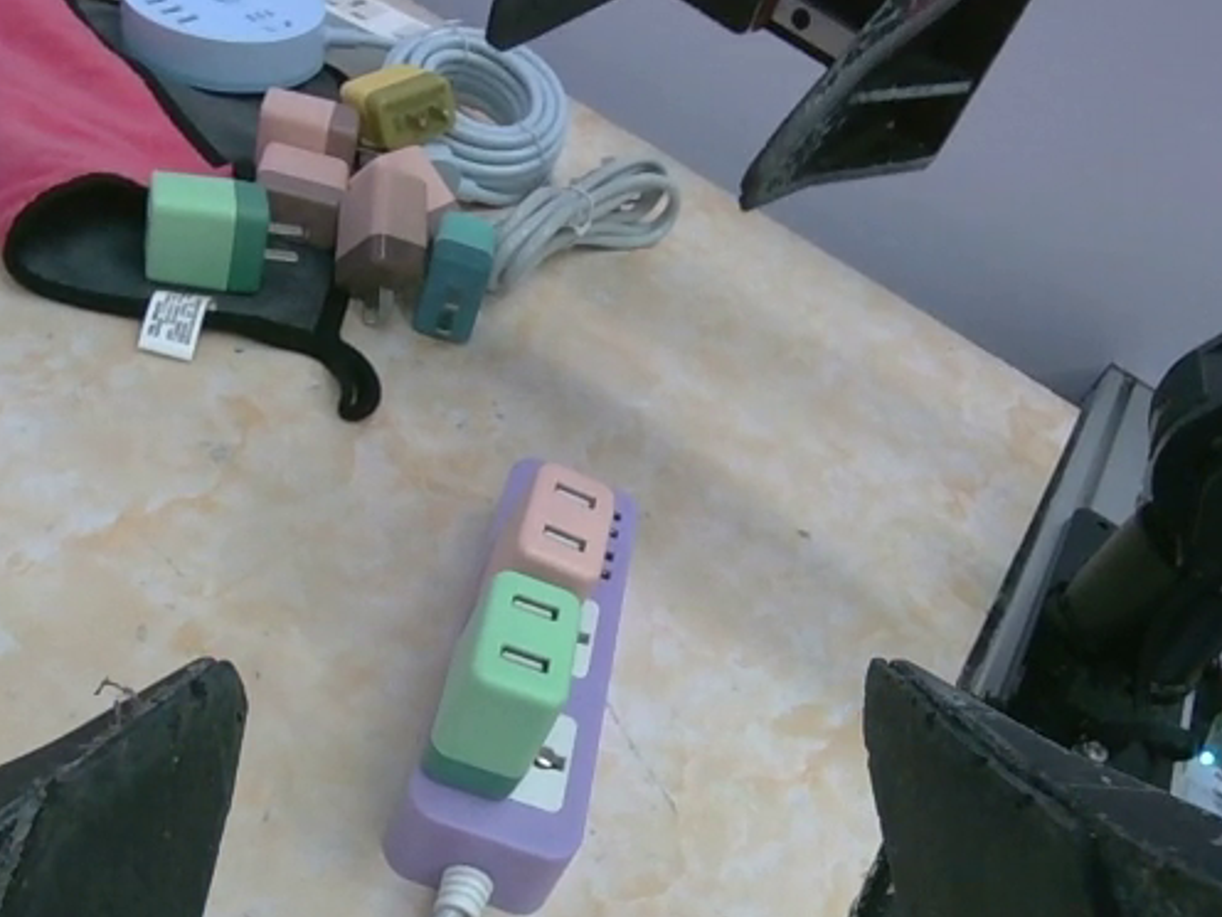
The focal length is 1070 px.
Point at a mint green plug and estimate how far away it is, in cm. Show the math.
Position in the image: (513, 656)
Edges: (472, 791), (541, 583)
Size in pixels = √((541 − 472)² + (791 − 583)²) = 219 px
True size ≈ 5.7 cm
Distance = focal length × true size / size in pixels = 1070 × 5.7 / 219 = 27.8 cm
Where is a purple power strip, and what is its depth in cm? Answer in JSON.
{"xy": [513, 836], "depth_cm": 27.7}
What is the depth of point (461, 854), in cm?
28.0
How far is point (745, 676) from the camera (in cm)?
39.2
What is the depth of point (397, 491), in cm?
40.0
